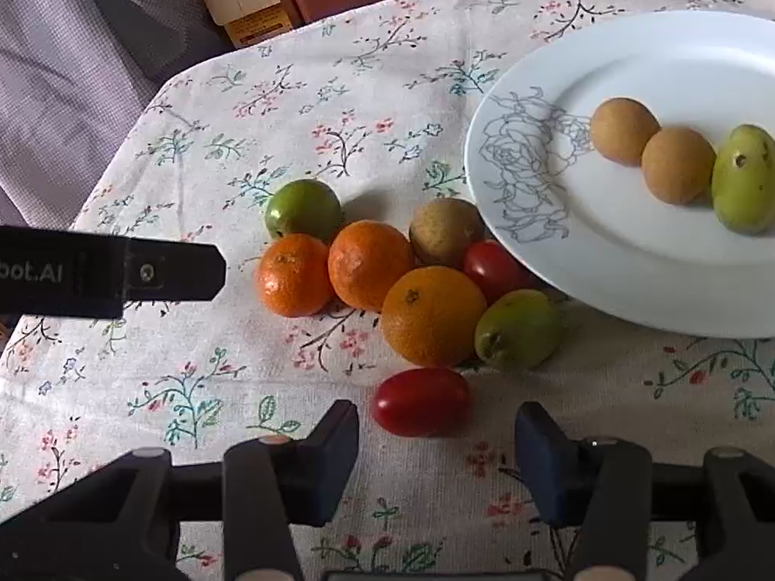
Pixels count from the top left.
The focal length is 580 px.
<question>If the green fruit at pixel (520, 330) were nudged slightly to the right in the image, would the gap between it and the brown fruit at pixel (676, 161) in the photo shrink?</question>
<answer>yes</answer>
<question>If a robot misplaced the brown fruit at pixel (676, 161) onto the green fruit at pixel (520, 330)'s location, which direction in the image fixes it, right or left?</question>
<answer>right</answer>
